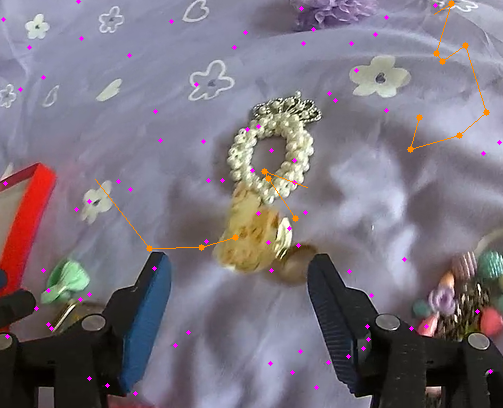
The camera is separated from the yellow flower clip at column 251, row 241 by 166 mm.
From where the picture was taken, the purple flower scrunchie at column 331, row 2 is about 234 mm away.
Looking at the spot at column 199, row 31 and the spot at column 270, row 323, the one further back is the spot at column 199, row 31.
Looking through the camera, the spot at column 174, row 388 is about 154 mm away.
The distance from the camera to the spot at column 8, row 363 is 57 mm.
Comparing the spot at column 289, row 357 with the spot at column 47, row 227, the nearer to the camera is the spot at column 289, row 357.
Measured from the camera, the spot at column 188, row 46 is 318 mm away.
